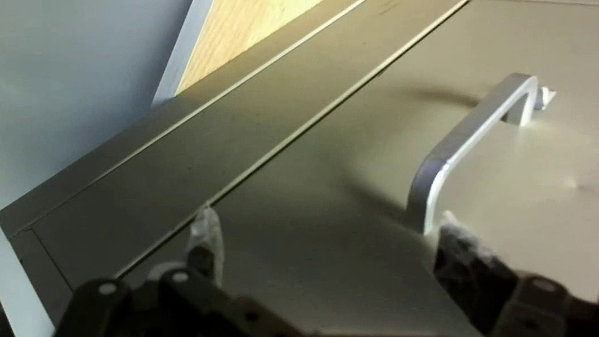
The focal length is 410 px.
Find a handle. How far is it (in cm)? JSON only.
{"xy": [470, 132], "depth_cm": 16.8}
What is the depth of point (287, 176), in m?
0.228
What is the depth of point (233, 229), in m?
0.211
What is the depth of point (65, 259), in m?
0.228
